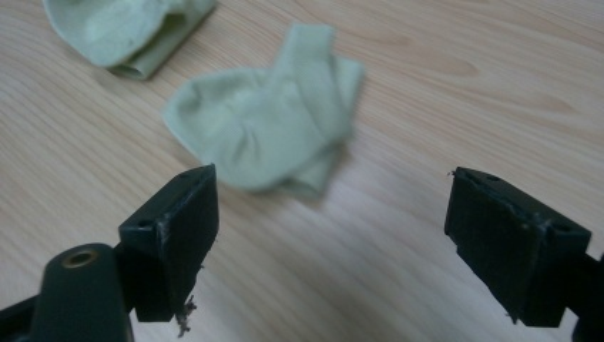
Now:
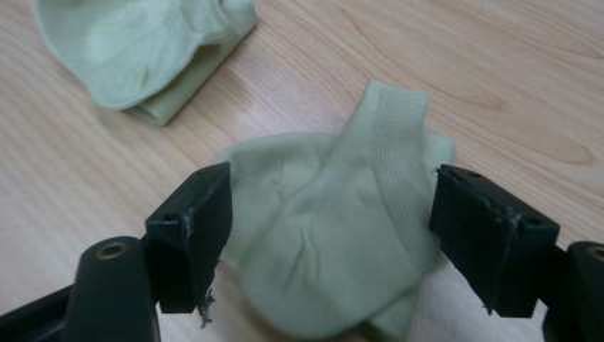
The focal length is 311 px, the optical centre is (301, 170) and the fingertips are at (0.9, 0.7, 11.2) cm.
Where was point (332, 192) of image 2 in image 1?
[267, 101]
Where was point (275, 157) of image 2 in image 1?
[227, 86]
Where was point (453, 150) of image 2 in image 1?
[363, 71]
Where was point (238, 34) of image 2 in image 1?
[200, 11]
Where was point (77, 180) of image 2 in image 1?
[82, 122]
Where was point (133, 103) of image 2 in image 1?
[120, 60]
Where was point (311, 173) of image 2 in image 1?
[253, 93]
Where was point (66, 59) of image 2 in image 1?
[70, 40]
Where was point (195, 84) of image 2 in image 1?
[169, 49]
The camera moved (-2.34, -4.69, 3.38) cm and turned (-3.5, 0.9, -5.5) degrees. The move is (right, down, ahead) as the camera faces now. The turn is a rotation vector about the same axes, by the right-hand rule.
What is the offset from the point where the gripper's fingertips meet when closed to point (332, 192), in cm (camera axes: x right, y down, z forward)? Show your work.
Same point in image 1: (267, 101)
Lens distortion: small
Without the rotation = (267, 101) rotated by (3.5, -0.9, 5.5) degrees = (269, 77)
Disparity in y = 77 - 192 = -115 px
Pixels from centre = 77 - 170 = -93 px
Depth = (focal length * move down - pixels from centre * move ahead) / disparity = (311 * (-4.69) - (-93) * 3.38) / (-115) = (-1458.59 - (-314.34)) / (-115) = -1144.25 / (-115) = 9.9 cm
Right of the camera = (x - centre x) * depth / focal length = (332 - 301) * 9.9 / 311 = 1.0 cm
Down from the camera = (y - centre y) * depth / focal length = (192 - 170) * 9.9 / 311 = 0.7 cm
From the fingertips = (right, down, depth) - fingertips = (1.0, 0.7, 9.9) - (0.9, 0.7, 11.2) = (0.1, 0.0, -1.3) cm
Would closing now pinch that exact spot? yes
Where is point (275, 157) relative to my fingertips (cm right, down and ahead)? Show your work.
Same point in image 1: (227, 86)
Lens distortion: small
Without the rotation = (227, 86) rotated by (3.5, -0.9, 5.5) degrees = (230, 58)
Disparity in y = 58 - 157 = -99 px
Pixels from centre = 58 - 170 = -112 px
Depth = (focal length * move down - pixels from centre * move ahead) / disparity = (311 * (-4.69) - (-112) * 3.38) / (-99) = (-1458.59 - (-378.56)) / (-99) = -1080.03 / (-99) = 10.9 cm
Right of the camera = (x - centre x) * depth / focal length = (275 - 301) * 10.9 / 311 = -0.9 cm
Down from the camera = (y - centre y) * depth / focal length = (157 - 170) * 10.9 / 311 = -0.5 cm
From the fingertips = (right, down, depth) - fingertips = (-0.9, -0.5, 10.9) - (0.9, 0.7, 11.2) = (-1.8, -1.2, -0.3) cm
Would closing now pinch that exact spot? maybe
